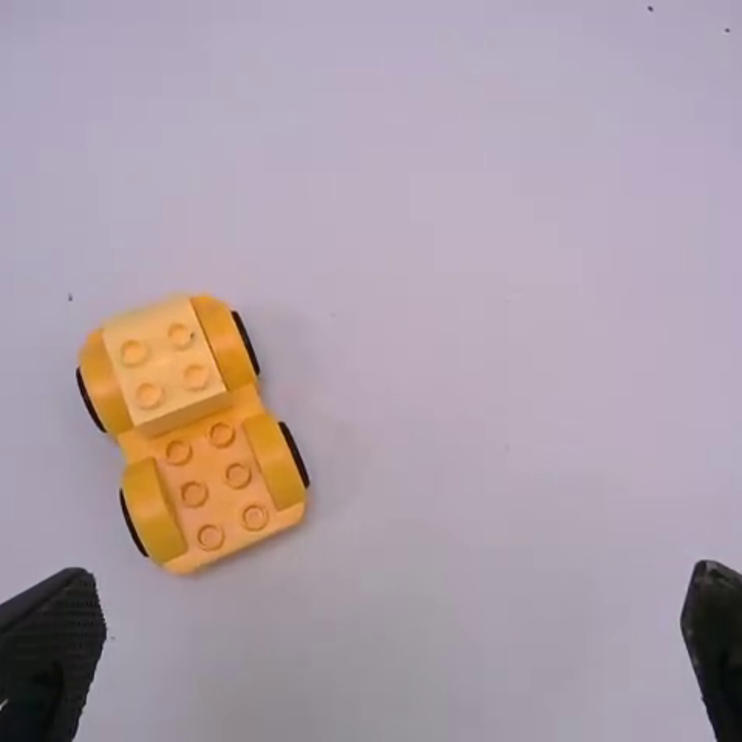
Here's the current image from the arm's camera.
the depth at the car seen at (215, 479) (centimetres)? 21.0cm
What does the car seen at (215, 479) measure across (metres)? 0.050m
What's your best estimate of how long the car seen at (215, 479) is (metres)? 0.089m
